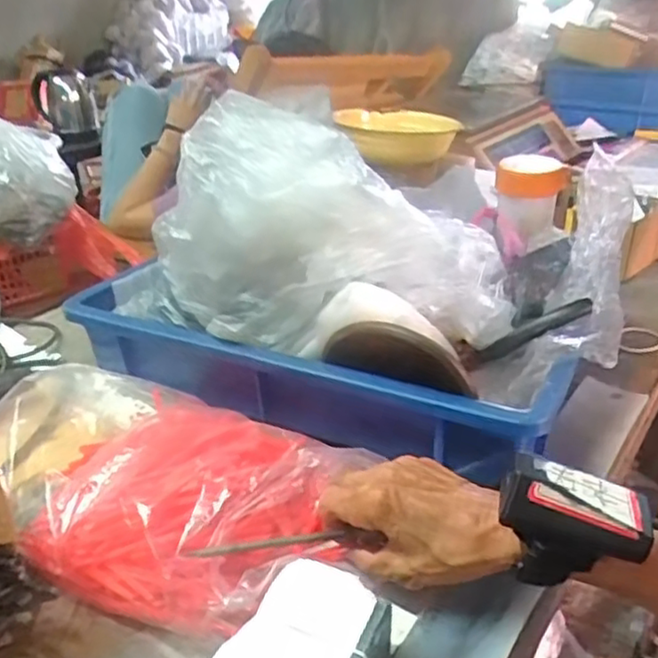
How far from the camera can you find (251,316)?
521mm

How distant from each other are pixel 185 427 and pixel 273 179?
0.598 feet

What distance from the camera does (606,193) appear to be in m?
0.572

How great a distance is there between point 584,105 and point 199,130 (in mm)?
1119

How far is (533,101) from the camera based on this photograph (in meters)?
1.314

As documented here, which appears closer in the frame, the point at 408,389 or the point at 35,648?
the point at 35,648

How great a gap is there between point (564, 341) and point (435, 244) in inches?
4.93

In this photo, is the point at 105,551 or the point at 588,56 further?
the point at 588,56

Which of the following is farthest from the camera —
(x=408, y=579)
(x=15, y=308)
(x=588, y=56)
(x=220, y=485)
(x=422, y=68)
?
(x=588, y=56)

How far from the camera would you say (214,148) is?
0.484 meters

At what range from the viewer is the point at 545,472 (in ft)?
1.030

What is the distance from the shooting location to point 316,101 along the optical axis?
2.996 feet

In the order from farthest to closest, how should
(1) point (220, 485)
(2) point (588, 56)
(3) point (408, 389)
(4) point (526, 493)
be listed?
(2) point (588, 56)
(3) point (408, 389)
(1) point (220, 485)
(4) point (526, 493)

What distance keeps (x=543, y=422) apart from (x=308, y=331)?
17.6 centimetres

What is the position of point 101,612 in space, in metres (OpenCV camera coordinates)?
(-0.133, 0.166, 0.395)

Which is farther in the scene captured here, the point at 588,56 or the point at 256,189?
the point at 588,56

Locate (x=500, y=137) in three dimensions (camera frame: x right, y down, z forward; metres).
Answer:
(0.286, -0.320, 1.121)

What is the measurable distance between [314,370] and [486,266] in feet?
0.647

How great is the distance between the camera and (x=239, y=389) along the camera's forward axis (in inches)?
21.29

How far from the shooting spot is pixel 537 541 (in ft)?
1.055

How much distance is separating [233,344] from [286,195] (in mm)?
125

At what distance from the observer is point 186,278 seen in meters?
0.526

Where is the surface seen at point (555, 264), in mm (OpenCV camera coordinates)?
(208, -59, 617)
